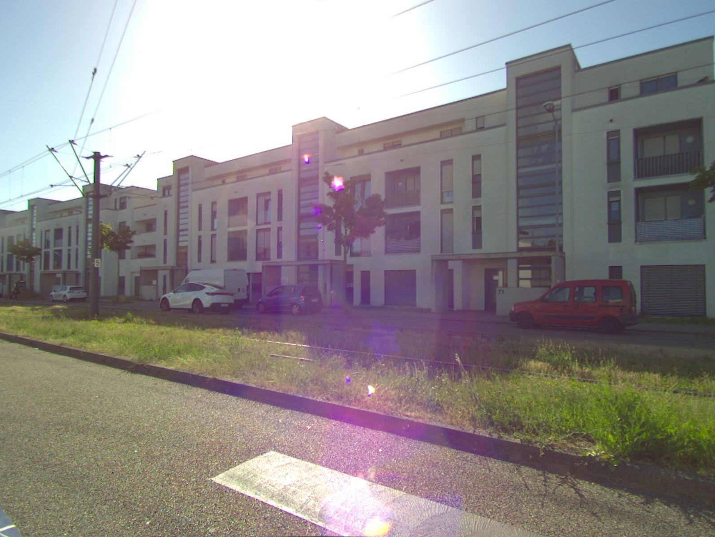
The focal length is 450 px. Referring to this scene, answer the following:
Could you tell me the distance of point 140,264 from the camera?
4742 cm

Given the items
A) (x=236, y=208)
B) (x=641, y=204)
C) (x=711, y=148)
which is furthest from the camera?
(x=236, y=208)

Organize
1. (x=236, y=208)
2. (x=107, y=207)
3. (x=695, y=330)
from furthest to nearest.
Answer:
(x=107, y=207)
(x=236, y=208)
(x=695, y=330)

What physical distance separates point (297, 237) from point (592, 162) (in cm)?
1918

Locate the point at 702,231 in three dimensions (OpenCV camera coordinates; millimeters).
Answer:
(14613, -1535, 20164)

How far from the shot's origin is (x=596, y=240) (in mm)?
22159

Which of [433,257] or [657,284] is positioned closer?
[657,284]

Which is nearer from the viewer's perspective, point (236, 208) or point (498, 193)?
point (498, 193)

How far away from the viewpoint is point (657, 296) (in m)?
20.9

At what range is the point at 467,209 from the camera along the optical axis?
84.2ft

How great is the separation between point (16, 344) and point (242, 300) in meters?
12.6

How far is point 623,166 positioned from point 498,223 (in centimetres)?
604

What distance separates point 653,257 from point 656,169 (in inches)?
151

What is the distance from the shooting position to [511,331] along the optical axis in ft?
45.4

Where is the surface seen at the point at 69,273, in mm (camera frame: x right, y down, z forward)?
(-32316, 553, 47751)

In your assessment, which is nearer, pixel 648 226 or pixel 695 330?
pixel 695 330

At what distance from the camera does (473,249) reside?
2545cm

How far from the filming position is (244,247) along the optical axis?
38.2 m

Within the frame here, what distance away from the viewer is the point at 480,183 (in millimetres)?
25404

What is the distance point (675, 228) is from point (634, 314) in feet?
27.7

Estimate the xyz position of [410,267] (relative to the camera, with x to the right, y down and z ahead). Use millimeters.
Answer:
(3211, -42, 27524)

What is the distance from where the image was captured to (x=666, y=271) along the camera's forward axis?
2073cm

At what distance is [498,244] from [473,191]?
3266 mm
